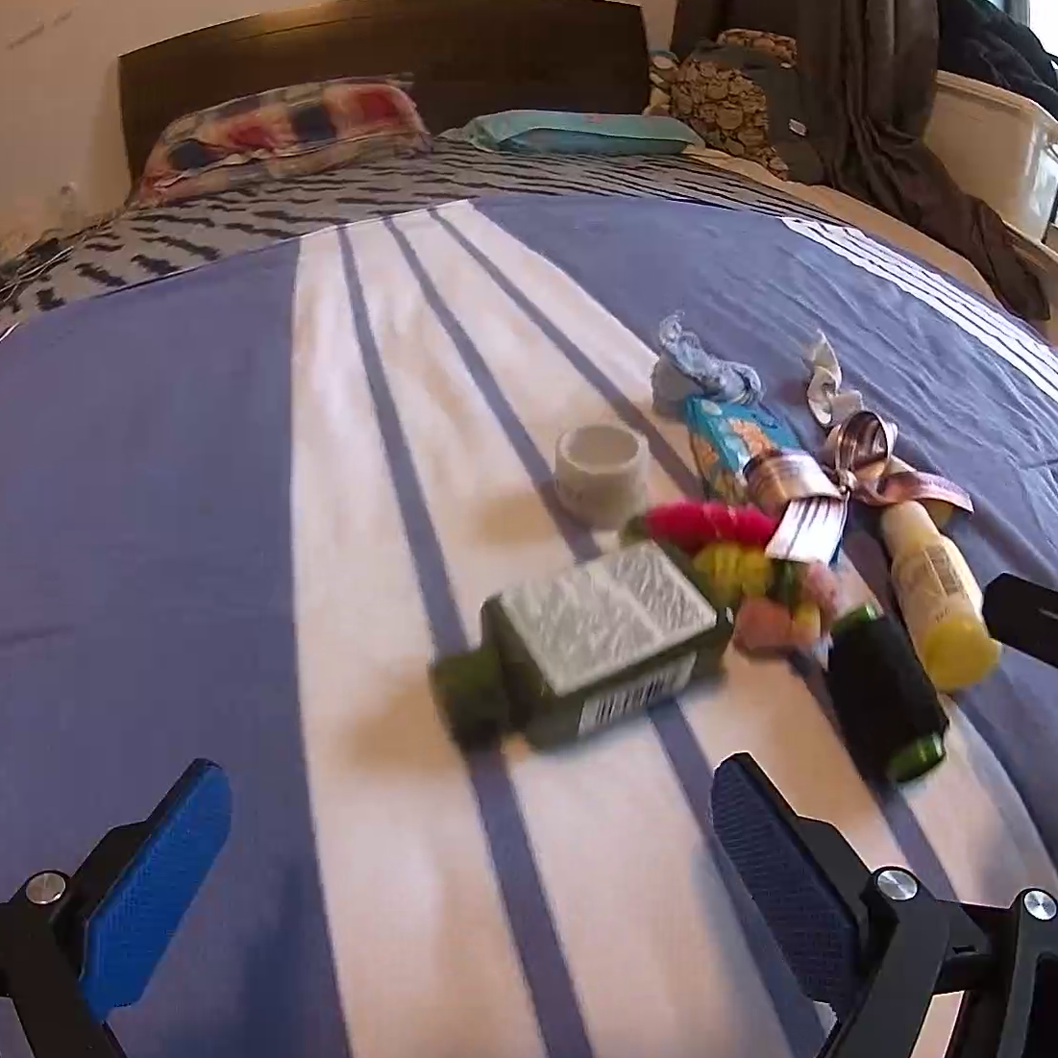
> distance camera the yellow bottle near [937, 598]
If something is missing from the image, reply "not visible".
The yellow bottle near [937, 598] sits about 14.6 cm away.
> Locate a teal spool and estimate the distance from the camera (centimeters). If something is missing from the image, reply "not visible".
not visible
